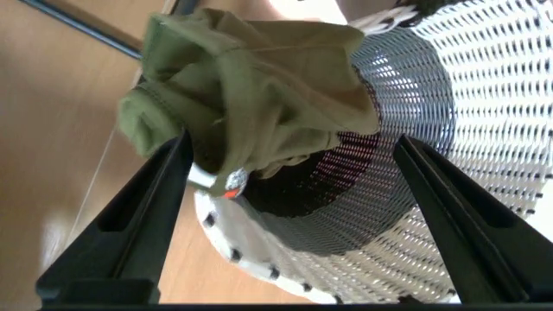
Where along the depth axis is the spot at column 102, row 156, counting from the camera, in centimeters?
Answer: ~52.8 centimeters
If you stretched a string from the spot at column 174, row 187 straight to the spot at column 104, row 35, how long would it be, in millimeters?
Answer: ~487 millimeters
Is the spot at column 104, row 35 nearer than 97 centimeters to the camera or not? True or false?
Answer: true
